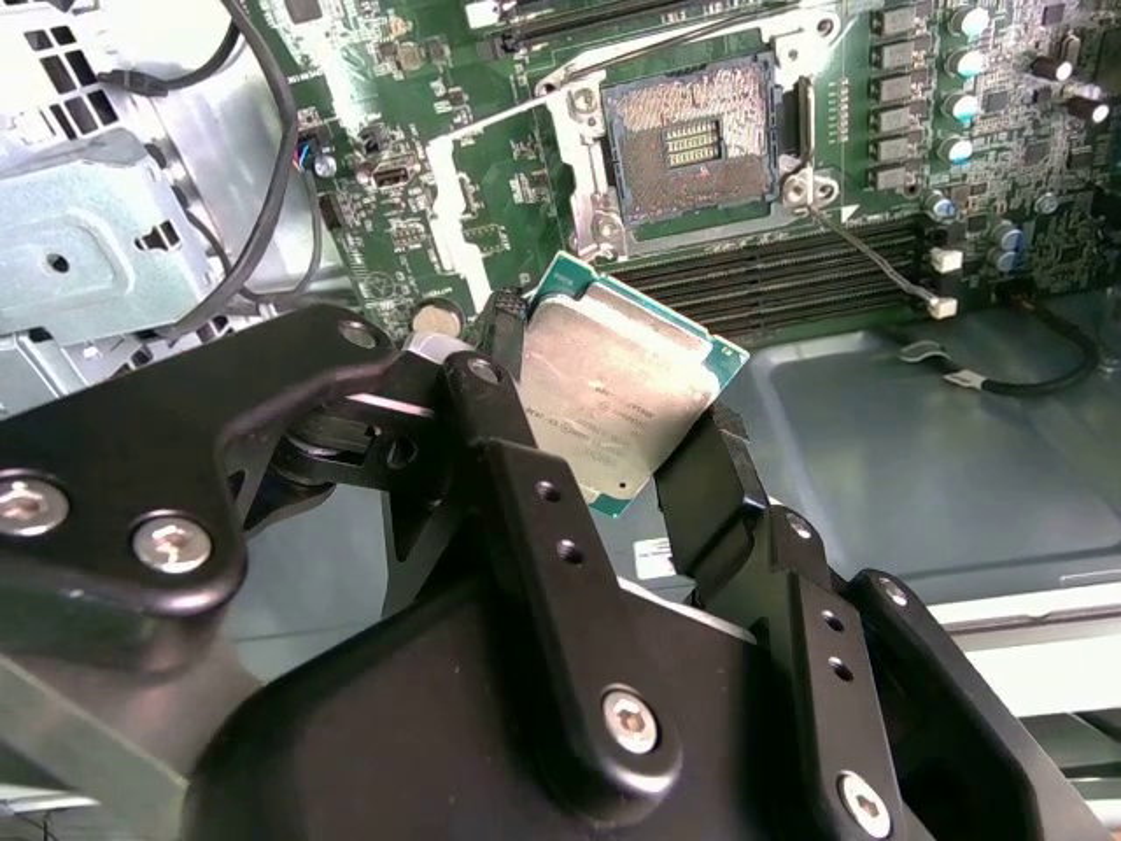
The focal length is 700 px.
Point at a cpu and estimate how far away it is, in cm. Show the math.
Location: (624, 389)
Endpoints: (527, 312), (682, 439)
Apparent span = sqrt((682 - 527)**2 + (439 - 312)**2) = 200 px
Actual span ~ 4.4 cm
Distance = focal length * actual span / apparent span = 700 * 4.4 / 200 = 15.4 cm
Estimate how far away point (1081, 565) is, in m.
0.190
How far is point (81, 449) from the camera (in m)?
0.069
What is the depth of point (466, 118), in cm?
25.1
